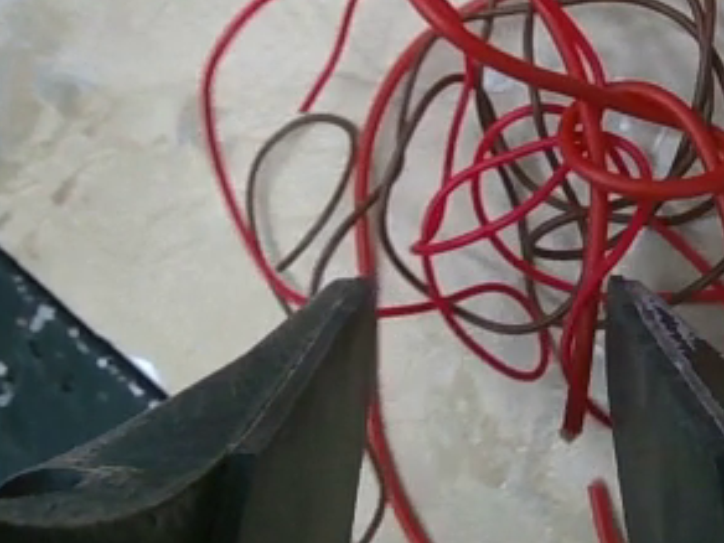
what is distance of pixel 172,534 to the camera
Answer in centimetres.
I'd estimate 6.4 centimetres.
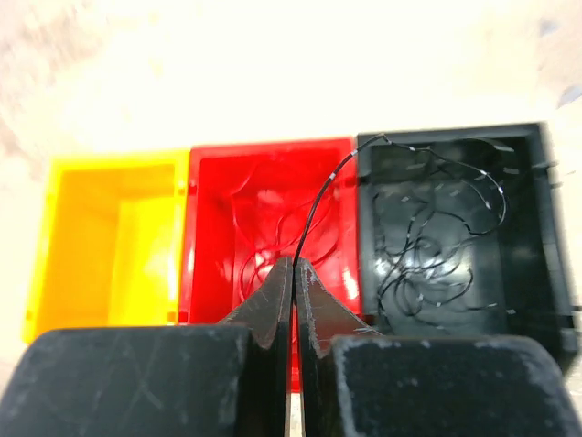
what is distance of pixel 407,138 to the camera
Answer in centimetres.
I'd estimate 23.9 centimetres.
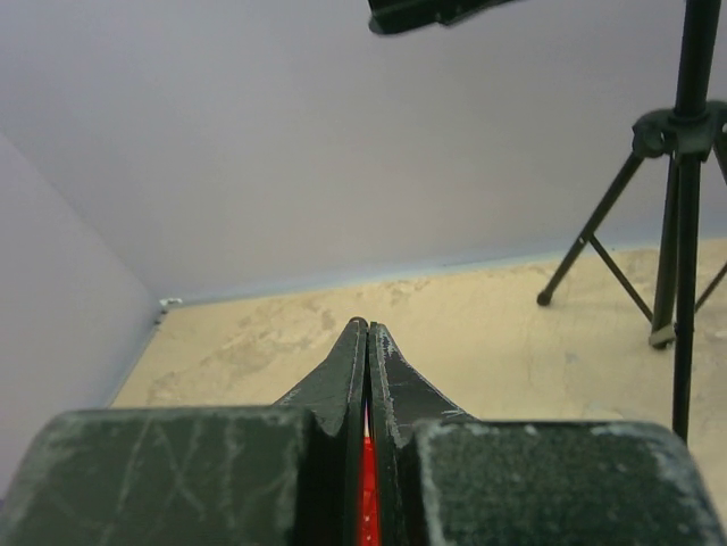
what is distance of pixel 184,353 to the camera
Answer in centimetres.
I'd estimate 82.6 centimetres.
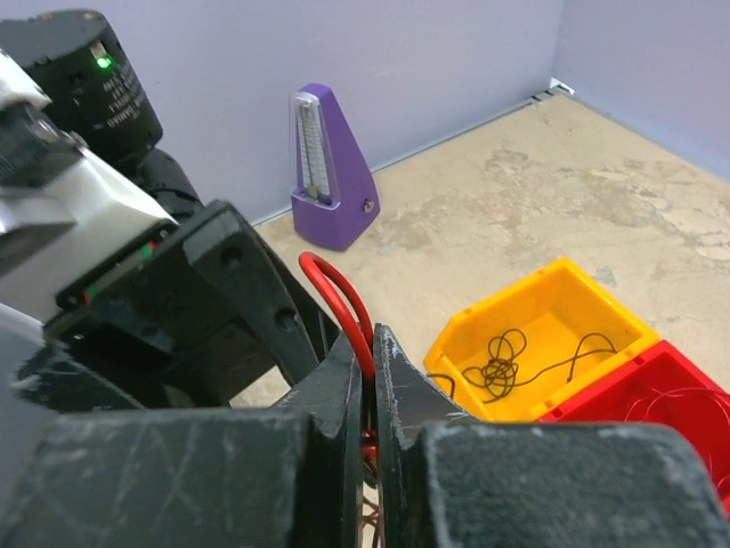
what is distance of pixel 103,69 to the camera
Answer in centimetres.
I'd estimate 17.9 centimetres.
